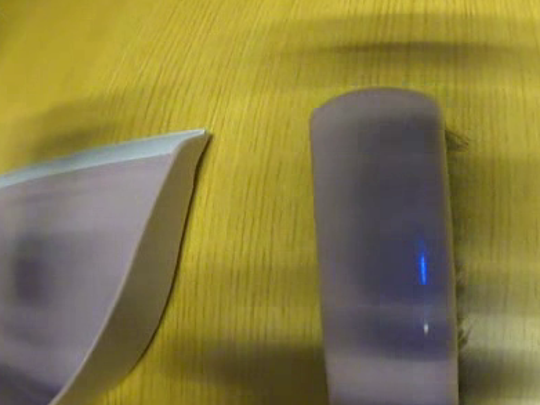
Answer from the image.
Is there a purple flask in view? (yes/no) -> No.
